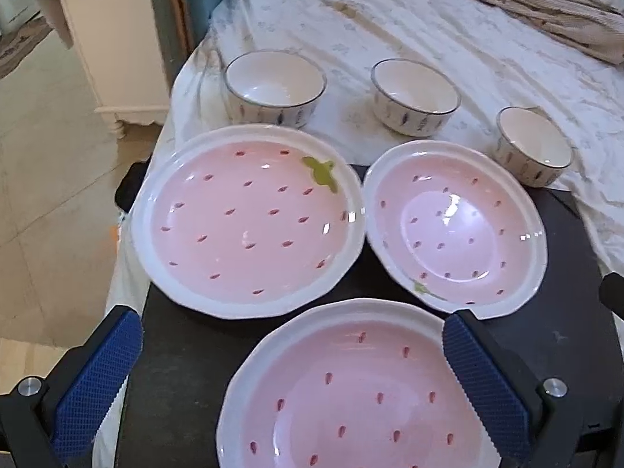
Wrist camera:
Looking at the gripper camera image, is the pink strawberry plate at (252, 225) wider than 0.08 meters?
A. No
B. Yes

B

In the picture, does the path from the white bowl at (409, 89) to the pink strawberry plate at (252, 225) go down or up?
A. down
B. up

A

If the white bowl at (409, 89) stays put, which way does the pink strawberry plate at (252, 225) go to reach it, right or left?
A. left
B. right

B

